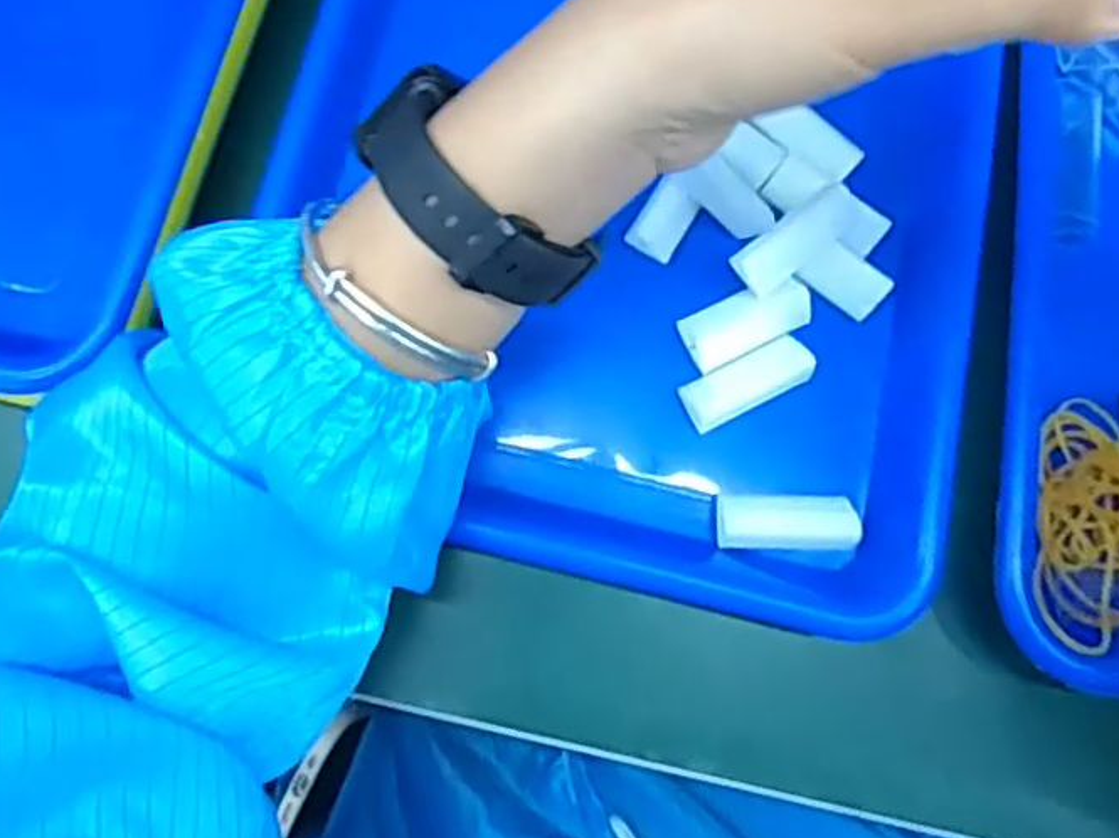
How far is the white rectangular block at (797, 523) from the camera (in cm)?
33.7
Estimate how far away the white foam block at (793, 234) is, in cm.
35.4
